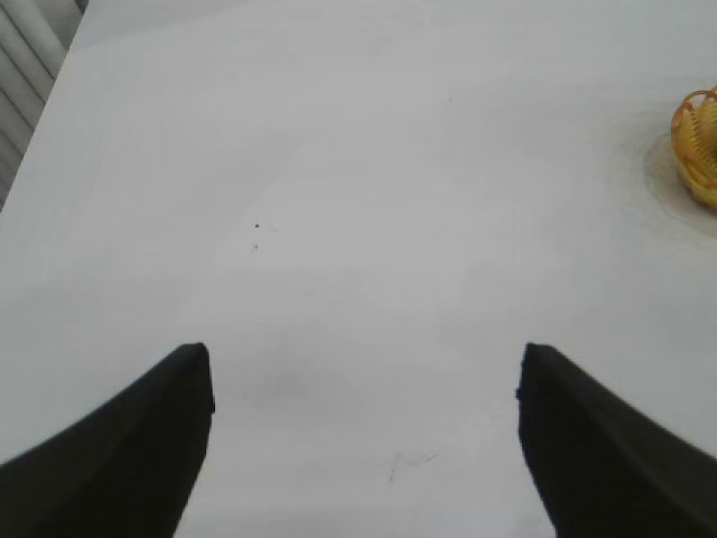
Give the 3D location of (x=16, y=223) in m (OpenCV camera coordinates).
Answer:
(-0.271, -0.024, 0.452)

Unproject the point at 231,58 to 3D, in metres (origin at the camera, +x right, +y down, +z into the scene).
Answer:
(-0.130, -0.189, 0.561)

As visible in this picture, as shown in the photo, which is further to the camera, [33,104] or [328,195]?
[33,104]

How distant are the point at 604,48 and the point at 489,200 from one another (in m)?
0.23

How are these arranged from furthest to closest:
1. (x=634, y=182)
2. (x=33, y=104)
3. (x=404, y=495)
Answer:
(x=33, y=104)
(x=634, y=182)
(x=404, y=495)

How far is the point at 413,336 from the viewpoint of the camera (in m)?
0.39

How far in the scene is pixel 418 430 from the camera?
13.86 inches

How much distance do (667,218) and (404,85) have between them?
9.77 inches

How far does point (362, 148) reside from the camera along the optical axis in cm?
48.8

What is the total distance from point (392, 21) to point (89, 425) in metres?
0.57

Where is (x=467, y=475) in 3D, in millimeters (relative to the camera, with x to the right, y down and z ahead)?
(59, 128, 337)

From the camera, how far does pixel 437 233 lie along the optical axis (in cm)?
43.5

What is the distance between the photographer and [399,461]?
0.34 metres

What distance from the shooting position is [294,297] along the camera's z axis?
40.7 centimetres

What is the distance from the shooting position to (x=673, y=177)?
0.46 m

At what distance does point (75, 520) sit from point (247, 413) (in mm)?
302

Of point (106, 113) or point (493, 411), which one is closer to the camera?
point (493, 411)

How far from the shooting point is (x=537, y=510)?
325 mm

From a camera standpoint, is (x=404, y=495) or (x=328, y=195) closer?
(x=404, y=495)

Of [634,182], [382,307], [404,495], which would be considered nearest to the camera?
[404,495]

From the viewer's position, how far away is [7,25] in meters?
0.63

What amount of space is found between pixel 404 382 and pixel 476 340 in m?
0.06

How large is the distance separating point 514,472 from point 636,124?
0.32m
